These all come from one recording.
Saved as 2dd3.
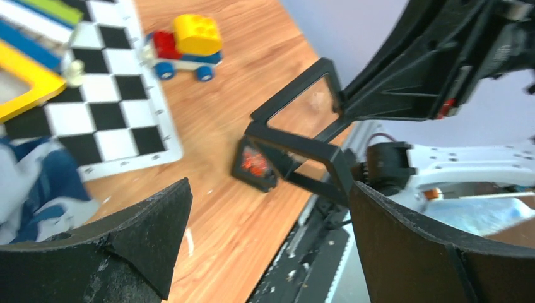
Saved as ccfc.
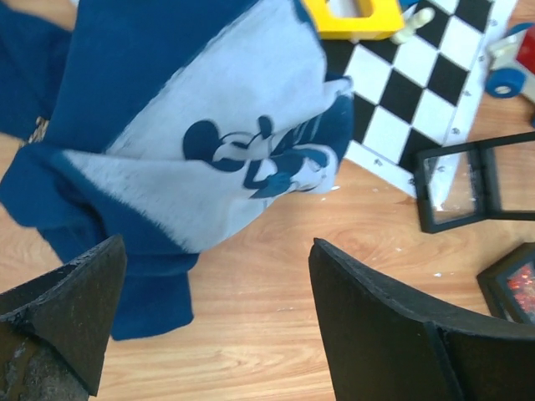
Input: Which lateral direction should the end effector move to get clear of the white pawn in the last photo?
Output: left
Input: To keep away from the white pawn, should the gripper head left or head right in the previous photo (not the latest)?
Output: right
